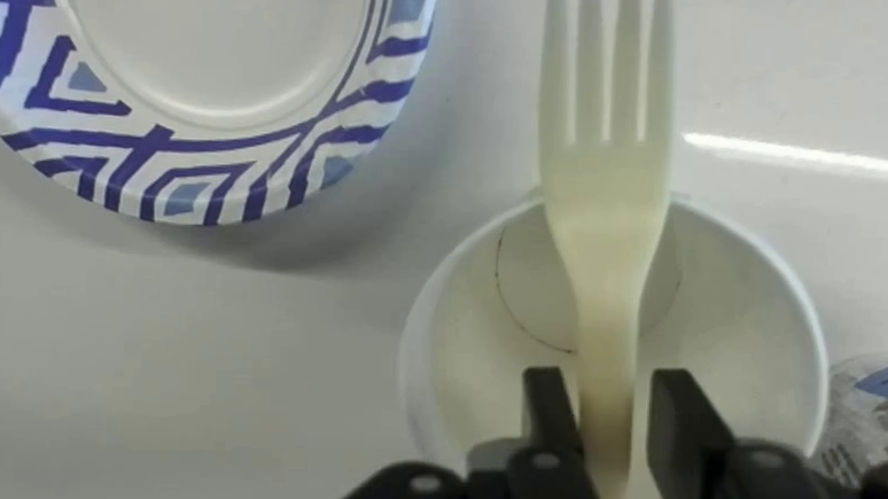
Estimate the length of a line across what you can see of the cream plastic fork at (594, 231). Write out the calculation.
Actual size ≈ 2.0 cm
Edges: (551, 231), (661, 231)
Size in pixels = 661 - 551 = 110 px
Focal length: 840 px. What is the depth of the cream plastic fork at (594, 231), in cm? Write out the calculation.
Distance = focal length × actual size / size in pixels = 840 × 2.0 / 110 = 15.3 cm
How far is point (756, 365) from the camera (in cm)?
19.0
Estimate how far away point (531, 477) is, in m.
0.123
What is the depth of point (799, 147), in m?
0.264
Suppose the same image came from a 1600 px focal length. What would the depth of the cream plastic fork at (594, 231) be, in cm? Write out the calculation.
Distance = focal length × actual size / size in pixels = 1600 × 2.0 / 110 = 29.1 cm
